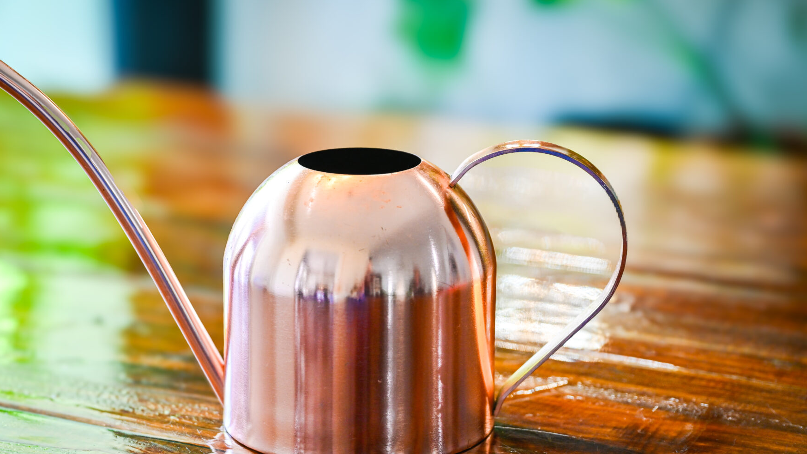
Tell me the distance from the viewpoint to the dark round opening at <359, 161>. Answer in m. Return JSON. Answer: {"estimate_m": 0.63}
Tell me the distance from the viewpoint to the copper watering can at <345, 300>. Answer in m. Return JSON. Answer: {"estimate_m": 0.57}
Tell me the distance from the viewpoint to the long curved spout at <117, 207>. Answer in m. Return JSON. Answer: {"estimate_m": 0.60}
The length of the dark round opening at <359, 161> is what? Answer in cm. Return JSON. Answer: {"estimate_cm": 5}
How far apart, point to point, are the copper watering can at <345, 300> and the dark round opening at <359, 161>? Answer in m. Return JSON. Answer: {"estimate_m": 0.08}
